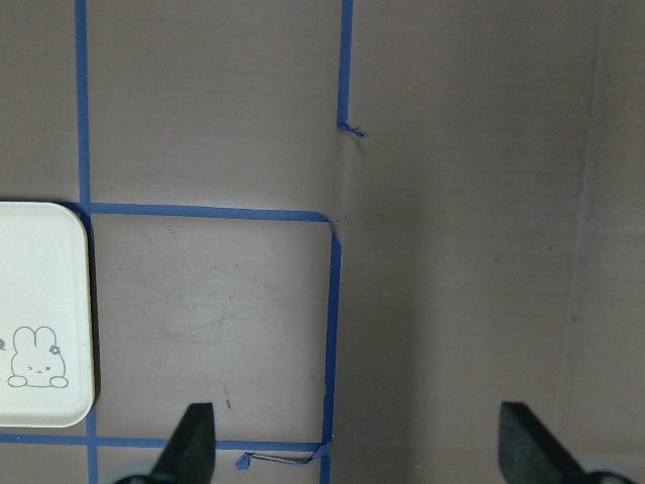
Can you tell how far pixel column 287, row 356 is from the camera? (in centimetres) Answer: 47.1 centimetres
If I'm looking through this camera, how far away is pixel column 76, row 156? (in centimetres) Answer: 43.7 centimetres
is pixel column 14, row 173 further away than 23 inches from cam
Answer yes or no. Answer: no
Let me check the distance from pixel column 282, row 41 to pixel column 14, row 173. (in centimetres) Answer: 28.0 centimetres
